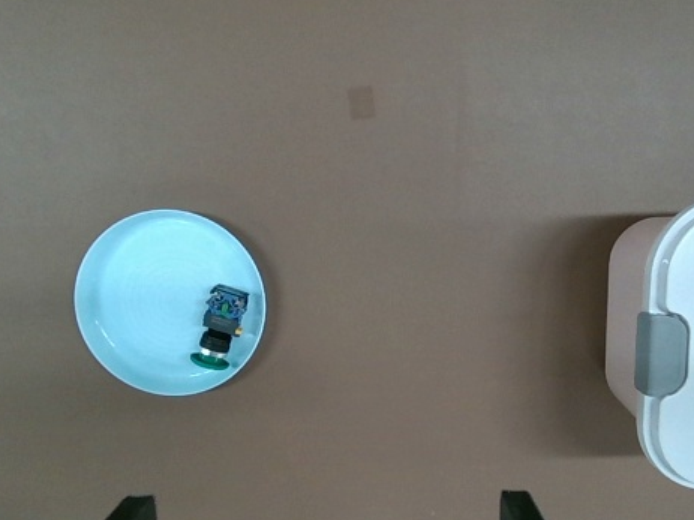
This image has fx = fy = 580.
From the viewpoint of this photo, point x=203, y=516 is 61.1 cm away.
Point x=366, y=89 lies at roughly 56.1 cm from the camera.
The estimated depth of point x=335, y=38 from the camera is 55.7 cm.
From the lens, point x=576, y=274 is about 57.6 cm away.
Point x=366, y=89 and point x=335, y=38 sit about 5.5 cm from each other.
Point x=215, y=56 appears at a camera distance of 56.0 cm.
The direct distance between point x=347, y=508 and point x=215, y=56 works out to 47.7 cm.
